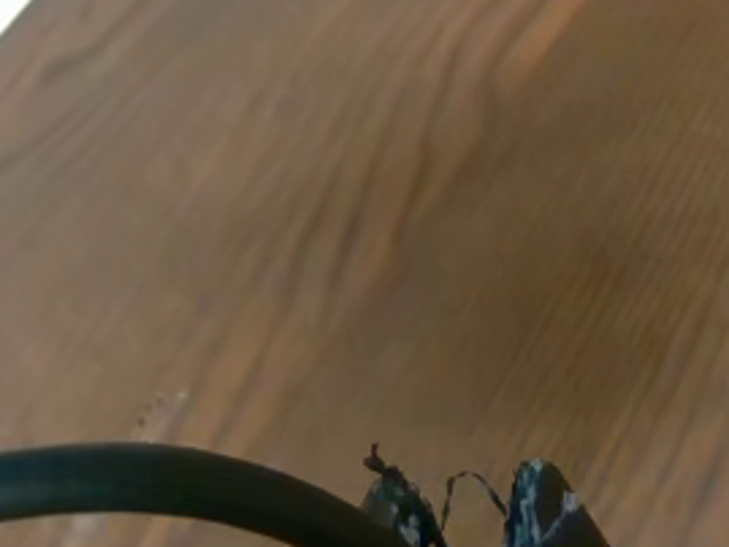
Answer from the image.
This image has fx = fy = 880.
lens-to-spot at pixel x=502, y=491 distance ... 31.3 cm
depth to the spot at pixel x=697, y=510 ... 28.0 cm
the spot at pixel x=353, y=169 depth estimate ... 40.2 cm
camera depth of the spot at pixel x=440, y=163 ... 38.1 cm
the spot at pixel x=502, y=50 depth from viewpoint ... 38.9 cm
